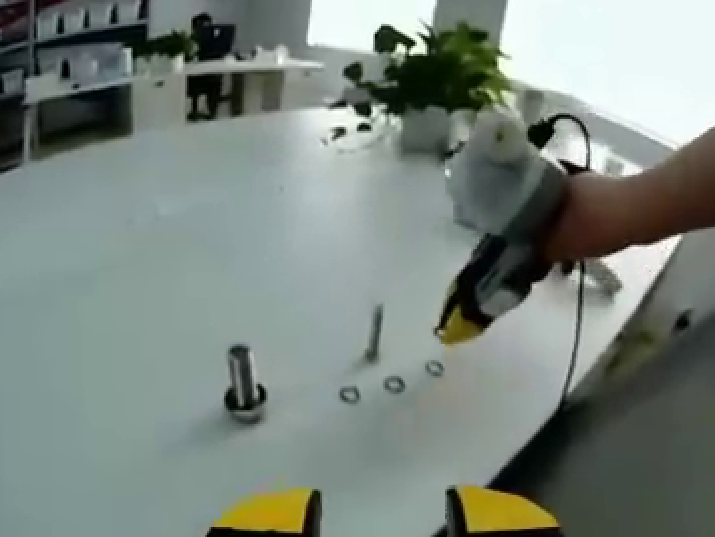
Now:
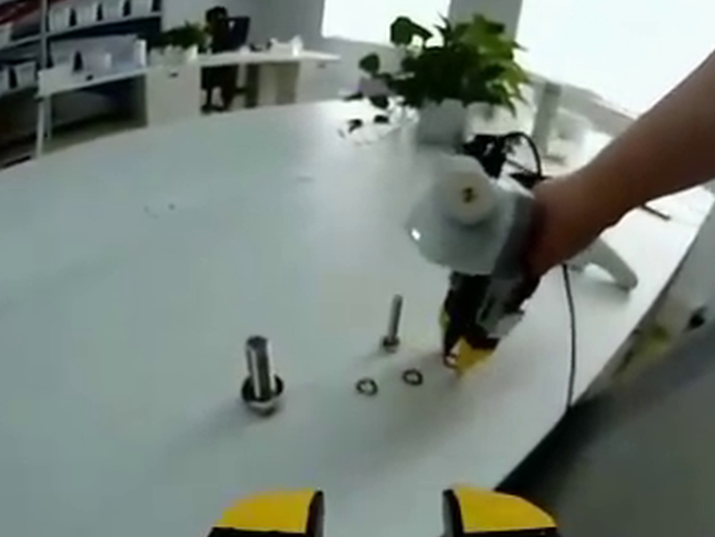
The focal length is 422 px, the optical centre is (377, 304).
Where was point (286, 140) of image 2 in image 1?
[271, 148]
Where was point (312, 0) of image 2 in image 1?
[298, 9]
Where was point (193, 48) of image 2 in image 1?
[179, 56]
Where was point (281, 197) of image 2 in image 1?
[265, 206]
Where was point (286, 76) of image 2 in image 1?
[271, 84]
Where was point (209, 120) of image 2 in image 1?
[194, 128]
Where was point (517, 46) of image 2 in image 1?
[500, 53]
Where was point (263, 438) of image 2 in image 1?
[248, 445]
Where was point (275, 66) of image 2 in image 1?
[260, 74]
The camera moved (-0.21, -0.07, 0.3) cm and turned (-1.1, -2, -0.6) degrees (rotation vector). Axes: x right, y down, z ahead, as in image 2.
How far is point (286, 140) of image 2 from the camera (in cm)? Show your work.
In image 1: (271, 148)
Lens distortion: too large to triangulate
Depth by eye ≈ 91.9 cm
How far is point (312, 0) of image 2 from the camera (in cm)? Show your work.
In image 1: (298, 9)
Lens distortion: too large to triangulate
Depth by eye ≈ 362.5 cm
